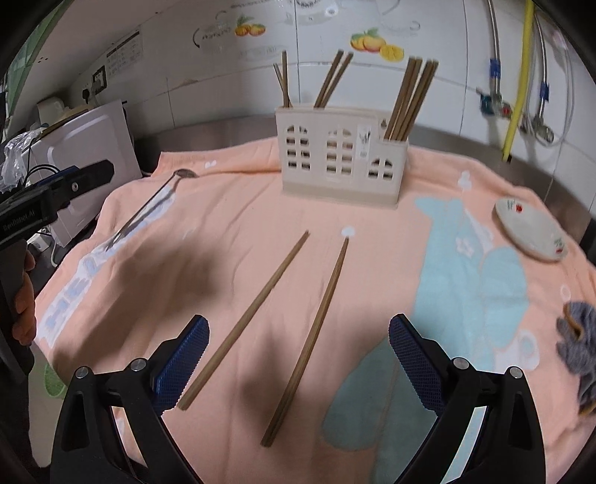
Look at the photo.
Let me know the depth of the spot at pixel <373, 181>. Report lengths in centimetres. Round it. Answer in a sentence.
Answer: The distance from the camera to the spot at pixel <373, 181> is 31 centimetres.
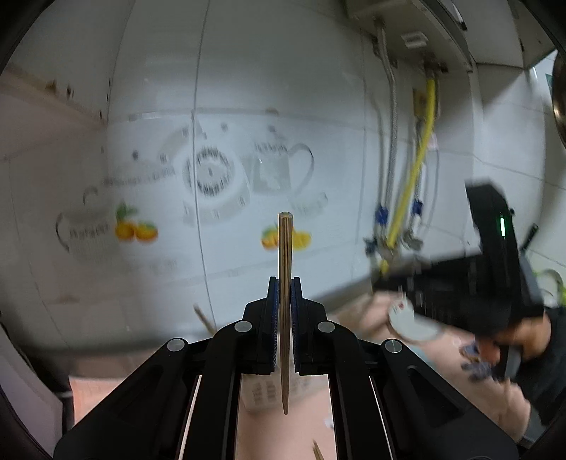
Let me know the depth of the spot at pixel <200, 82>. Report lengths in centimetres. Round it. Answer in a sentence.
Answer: The distance from the camera to the spot at pixel <200, 82> is 23 centimetres.
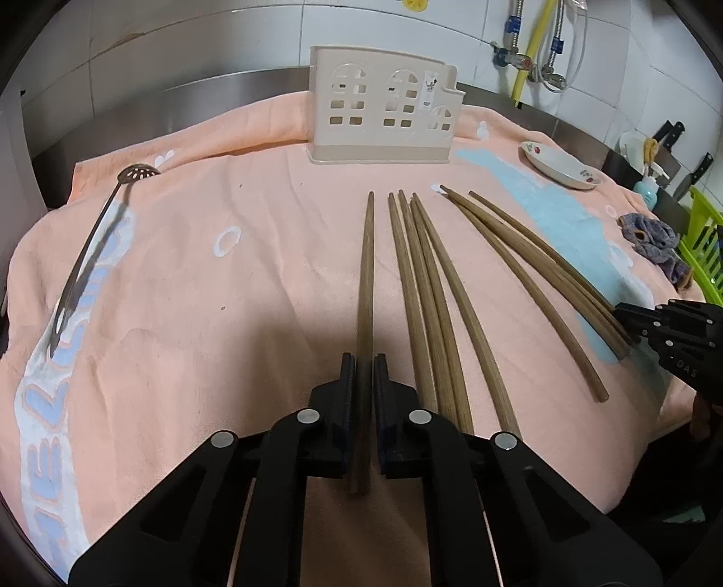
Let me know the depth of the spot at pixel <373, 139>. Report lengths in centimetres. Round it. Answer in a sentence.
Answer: The distance from the camera to the spot at pixel <373, 139> is 29 centimetres.
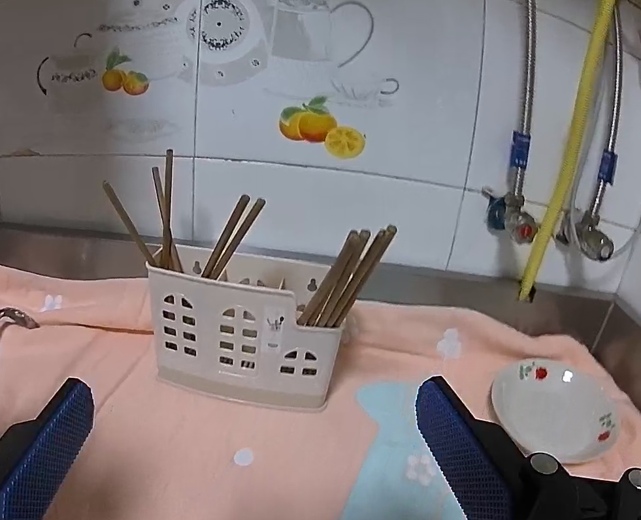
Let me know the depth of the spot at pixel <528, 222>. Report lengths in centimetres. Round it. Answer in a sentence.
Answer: The distance from the camera to the spot at pixel <528, 222> is 41 centimetres.
